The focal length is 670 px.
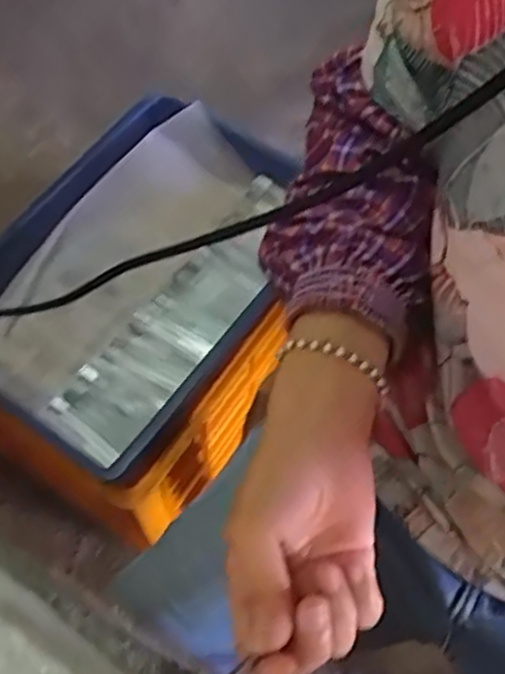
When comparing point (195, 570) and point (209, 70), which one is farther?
point (209, 70)

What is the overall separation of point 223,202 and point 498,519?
540 millimetres

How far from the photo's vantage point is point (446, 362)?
38.7cm

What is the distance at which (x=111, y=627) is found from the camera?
35.8cm

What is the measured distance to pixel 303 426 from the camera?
331mm

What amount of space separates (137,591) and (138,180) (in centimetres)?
51.2

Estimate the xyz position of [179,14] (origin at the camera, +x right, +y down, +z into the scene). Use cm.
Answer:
(-15.6, -67.4, 149.2)

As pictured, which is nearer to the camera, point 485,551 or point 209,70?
point 485,551

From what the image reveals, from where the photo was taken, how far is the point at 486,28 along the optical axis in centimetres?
27.6

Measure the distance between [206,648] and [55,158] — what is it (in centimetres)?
107.2

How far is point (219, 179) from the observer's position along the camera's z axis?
83.2 cm

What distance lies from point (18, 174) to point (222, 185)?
588mm

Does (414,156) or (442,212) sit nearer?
(442,212)

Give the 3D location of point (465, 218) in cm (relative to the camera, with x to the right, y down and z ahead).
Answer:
(9.7, -5.3, 31.8)

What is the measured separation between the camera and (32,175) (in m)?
1.278

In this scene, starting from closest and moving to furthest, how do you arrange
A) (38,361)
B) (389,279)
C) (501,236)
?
1. (501,236)
2. (389,279)
3. (38,361)

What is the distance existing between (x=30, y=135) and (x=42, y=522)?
2.572 ft

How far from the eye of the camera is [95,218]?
79.2 cm

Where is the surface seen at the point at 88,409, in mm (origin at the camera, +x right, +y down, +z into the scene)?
(-171, 76, 691)

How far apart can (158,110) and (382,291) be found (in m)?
0.569

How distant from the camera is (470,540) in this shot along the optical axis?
0.427 meters

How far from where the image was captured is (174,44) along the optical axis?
4.854ft

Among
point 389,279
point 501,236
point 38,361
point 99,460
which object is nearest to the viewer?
point 501,236
